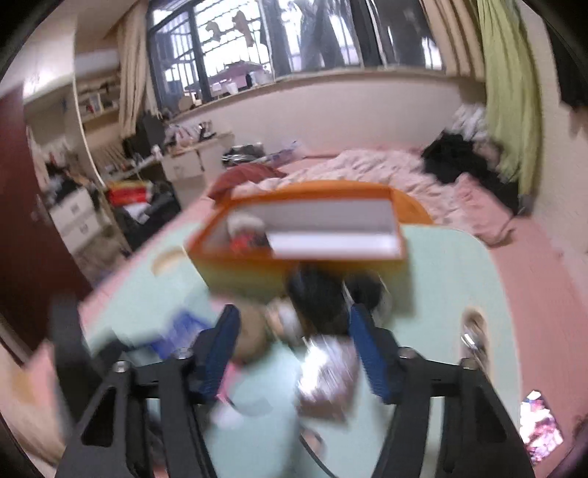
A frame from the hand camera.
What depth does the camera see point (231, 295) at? 27.9 centimetres
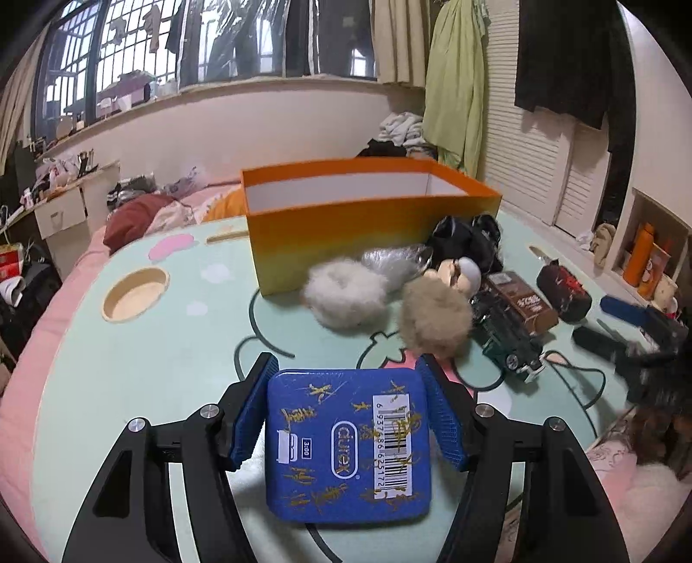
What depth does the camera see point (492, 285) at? 18.7 centimetres
